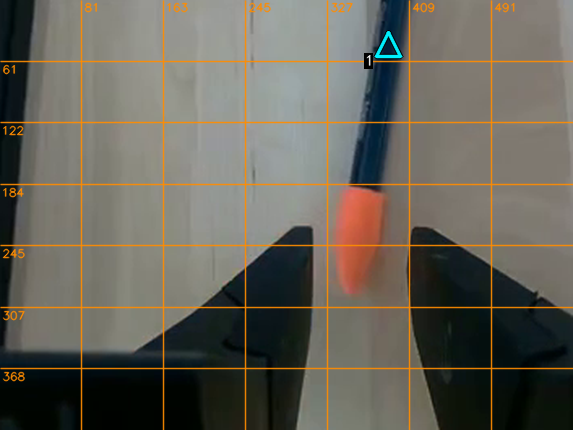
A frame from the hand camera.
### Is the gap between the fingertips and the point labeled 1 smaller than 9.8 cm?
yes

